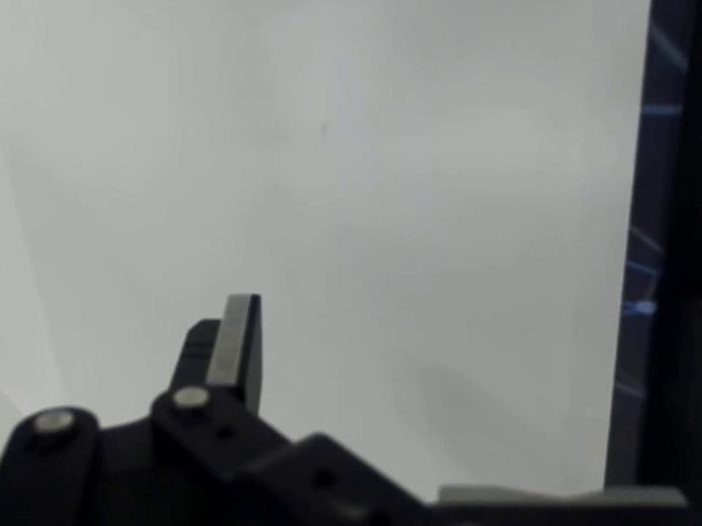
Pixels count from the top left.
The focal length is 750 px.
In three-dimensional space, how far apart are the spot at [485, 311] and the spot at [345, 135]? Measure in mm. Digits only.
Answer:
50
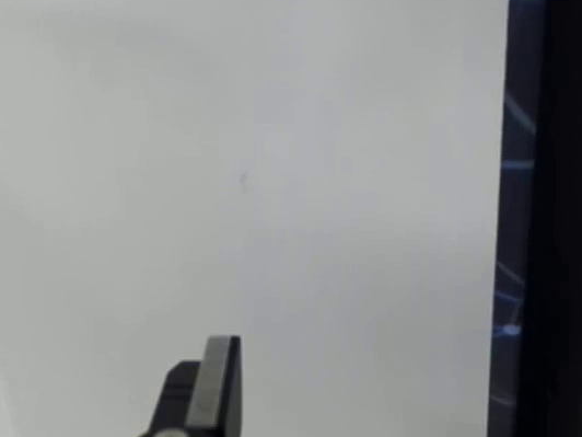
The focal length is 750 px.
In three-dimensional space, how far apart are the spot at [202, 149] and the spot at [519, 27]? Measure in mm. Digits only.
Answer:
88
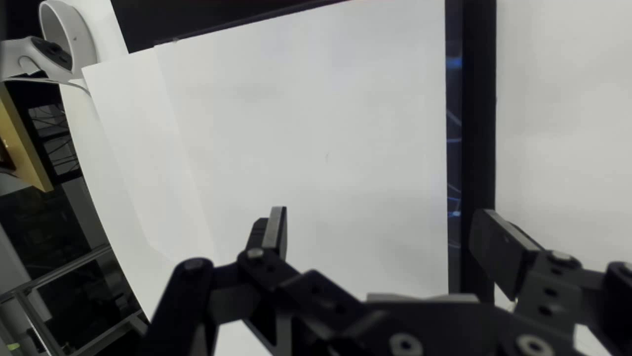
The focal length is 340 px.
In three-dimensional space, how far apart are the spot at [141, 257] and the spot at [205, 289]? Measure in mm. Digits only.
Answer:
664
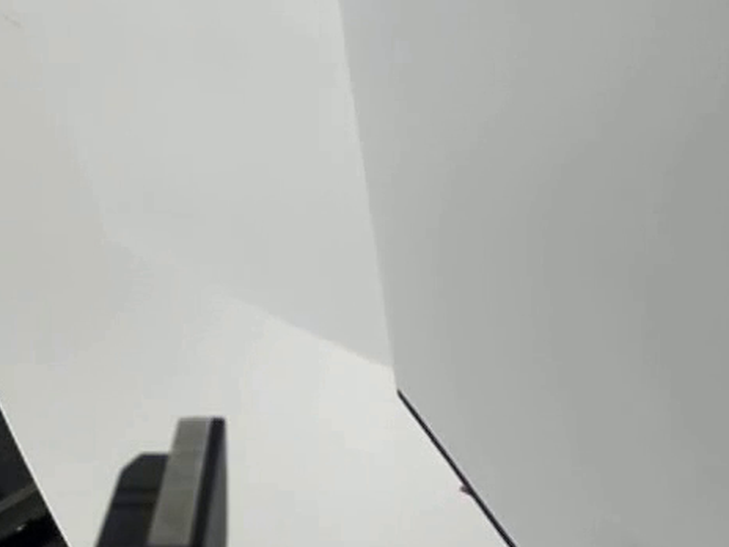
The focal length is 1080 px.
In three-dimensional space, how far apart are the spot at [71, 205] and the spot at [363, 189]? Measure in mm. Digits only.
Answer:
336
